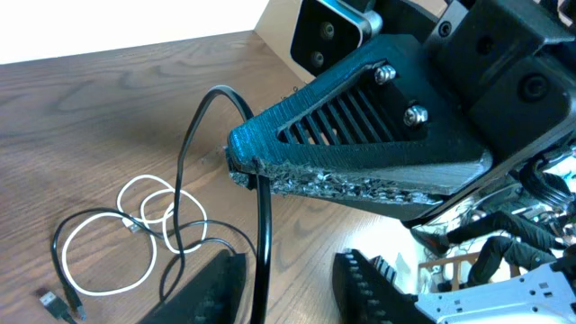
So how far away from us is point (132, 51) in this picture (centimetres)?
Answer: 63.5 centimetres
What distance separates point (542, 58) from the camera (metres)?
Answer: 0.078 metres
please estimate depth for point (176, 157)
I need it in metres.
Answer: 0.555 metres
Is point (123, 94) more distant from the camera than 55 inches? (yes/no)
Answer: No
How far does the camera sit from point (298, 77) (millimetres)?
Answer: 993 millimetres
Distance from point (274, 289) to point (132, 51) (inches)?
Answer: 22.8 inches
